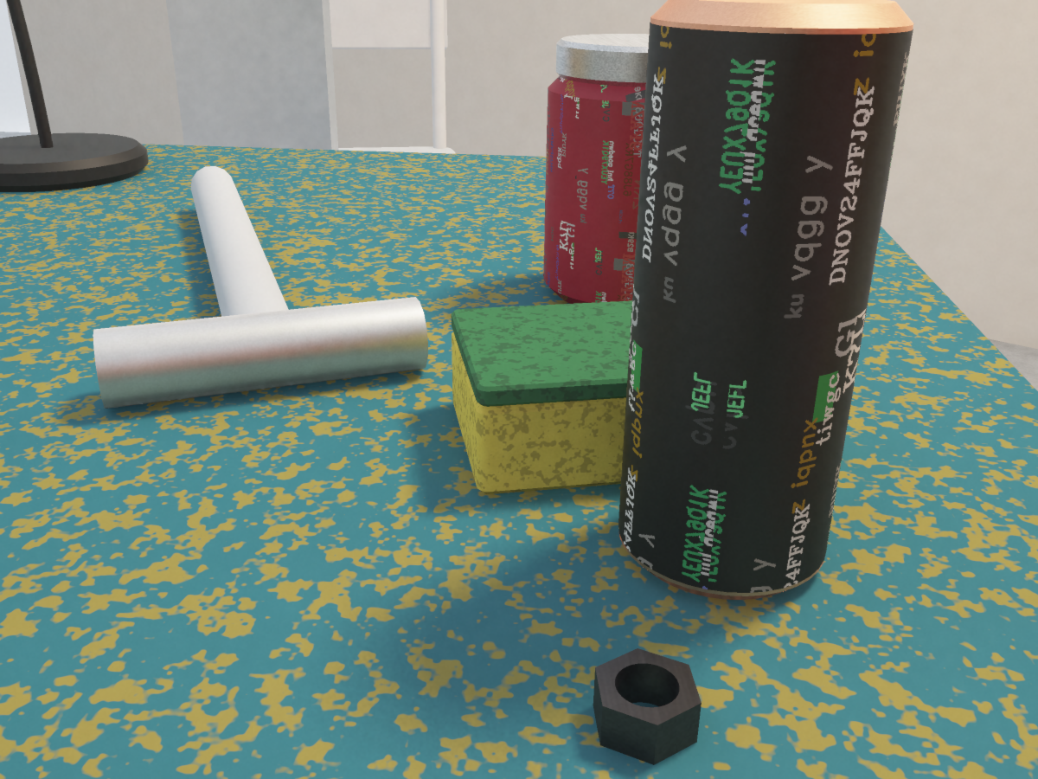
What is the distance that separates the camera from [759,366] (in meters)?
0.206

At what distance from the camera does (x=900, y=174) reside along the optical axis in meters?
2.354

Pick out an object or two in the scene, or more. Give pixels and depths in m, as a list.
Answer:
- hammer [254, 327]: 0.332 m
- can [752, 280]: 0.199 m

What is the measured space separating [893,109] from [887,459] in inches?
5.48

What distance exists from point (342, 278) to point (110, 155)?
278mm

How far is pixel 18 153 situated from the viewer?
2.114 ft

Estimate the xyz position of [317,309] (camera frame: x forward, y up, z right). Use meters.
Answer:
(0.344, 0.028, -0.072)

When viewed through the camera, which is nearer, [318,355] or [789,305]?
[789,305]

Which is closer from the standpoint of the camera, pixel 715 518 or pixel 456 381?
pixel 715 518

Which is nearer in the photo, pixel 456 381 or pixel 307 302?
pixel 456 381

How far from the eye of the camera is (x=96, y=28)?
4062 millimetres

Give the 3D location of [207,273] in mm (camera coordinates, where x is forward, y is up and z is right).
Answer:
(468, 56, -150)

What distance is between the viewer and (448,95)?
3.086 m

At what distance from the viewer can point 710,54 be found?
18.6 cm

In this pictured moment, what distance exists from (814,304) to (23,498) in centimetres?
21.9

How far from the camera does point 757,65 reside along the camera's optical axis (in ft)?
0.599

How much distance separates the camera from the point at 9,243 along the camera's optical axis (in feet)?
1.680

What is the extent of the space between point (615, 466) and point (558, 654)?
0.077 meters
